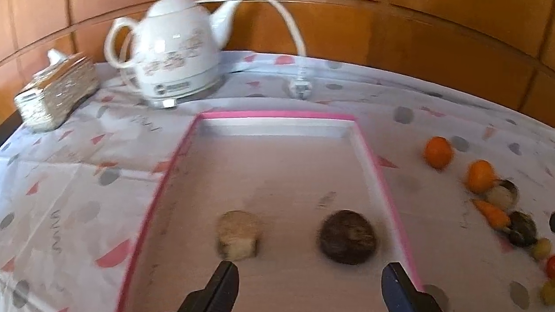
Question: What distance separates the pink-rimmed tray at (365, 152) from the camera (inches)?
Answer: Maybe 10.3 in.

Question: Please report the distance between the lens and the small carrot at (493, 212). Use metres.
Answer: 0.245 m, roughly.

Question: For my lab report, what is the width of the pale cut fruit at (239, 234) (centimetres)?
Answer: 3.1 cm, roughly.

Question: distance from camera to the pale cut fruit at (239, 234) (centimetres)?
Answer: The depth is 17.9 cm.

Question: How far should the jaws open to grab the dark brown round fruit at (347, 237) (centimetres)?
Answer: Around 4.4 cm, I'd say.

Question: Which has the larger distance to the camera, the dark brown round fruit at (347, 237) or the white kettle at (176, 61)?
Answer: Probably the white kettle.

